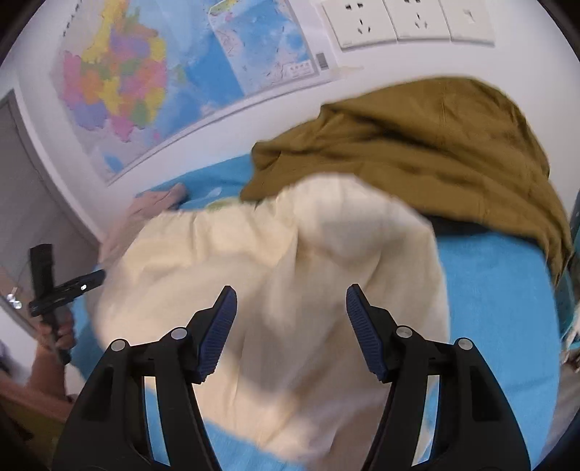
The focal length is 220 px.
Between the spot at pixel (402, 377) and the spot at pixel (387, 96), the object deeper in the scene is the spot at pixel (387, 96).
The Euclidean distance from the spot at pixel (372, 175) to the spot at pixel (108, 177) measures 82.8 centimetres.
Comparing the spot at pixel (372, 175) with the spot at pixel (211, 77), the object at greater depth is the spot at pixel (211, 77).
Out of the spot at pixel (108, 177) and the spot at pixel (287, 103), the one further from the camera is the spot at pixel (108, 177).
